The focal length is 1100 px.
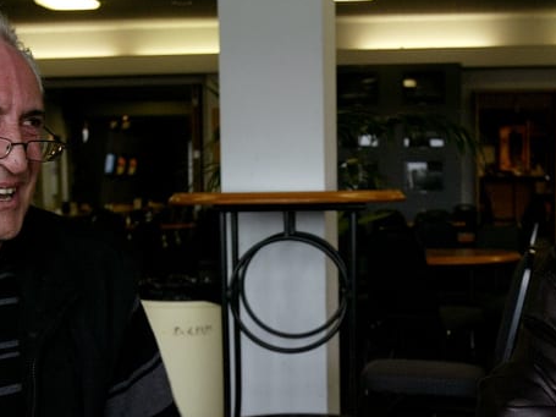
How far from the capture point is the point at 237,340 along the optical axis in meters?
4.38

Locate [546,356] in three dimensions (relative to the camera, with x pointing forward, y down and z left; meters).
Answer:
(1.71, 0.23, -0.43)

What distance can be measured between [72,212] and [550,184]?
537 centimetres

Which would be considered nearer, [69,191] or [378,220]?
[378,220]

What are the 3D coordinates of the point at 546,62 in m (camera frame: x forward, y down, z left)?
(11.36, -1.51, -2.79)

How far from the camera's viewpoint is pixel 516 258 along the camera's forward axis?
6.51m

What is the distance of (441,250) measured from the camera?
7211mm

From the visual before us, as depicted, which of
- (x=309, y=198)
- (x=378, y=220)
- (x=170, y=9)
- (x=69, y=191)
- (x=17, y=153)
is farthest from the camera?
(x=69, y=191)

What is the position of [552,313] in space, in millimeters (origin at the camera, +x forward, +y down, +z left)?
(1746, 169, -444)

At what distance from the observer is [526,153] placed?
1207 centimetres

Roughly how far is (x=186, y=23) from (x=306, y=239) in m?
8.21

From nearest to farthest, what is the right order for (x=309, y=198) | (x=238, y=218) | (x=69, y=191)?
(x=309, y=198), (x=238, y=218), (x=69, y=191)

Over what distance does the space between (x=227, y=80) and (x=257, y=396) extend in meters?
1.38

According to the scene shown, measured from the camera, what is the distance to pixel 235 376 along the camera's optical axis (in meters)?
4.38

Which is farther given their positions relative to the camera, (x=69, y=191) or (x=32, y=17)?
(x=69, y=191)

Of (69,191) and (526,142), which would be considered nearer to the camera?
(526,142)

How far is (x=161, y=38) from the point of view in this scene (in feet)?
40.1

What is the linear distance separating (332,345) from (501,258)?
1.74 meters

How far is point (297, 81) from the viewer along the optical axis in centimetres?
472

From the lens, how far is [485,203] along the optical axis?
12.1 m

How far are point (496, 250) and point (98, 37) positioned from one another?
20.9 ft

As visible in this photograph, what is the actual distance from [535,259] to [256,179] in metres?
2.84

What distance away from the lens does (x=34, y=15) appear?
37.7 ft
